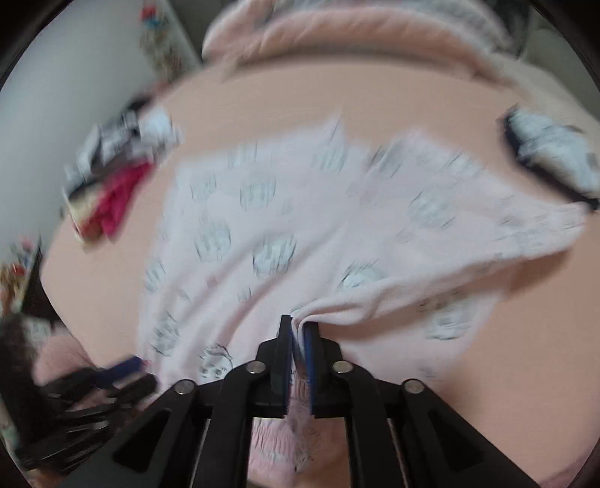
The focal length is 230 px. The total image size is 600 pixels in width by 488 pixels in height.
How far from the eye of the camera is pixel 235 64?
0.641 metres

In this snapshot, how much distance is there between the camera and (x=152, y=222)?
0.895 ft

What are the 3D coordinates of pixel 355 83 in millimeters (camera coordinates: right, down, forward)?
(109, -339, 342)

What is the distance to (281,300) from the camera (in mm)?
147

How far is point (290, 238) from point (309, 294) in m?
0.048

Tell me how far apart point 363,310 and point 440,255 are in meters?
0.068

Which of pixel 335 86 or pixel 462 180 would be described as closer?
pixel 462 180

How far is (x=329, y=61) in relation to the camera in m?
0.446

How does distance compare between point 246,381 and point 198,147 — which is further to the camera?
point 198,147

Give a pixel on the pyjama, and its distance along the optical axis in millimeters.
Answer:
(263, 233), 183 millimeters

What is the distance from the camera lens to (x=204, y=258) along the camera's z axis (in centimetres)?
18.8

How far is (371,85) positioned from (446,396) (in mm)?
466

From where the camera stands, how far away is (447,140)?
217mm

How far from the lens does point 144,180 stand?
343mm

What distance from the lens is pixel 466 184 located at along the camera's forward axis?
156 millimetres

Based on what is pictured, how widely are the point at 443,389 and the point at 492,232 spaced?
118mm

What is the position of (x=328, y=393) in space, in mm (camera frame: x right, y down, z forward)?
(9, 43, 66)

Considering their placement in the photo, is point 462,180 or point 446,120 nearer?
point 462,180
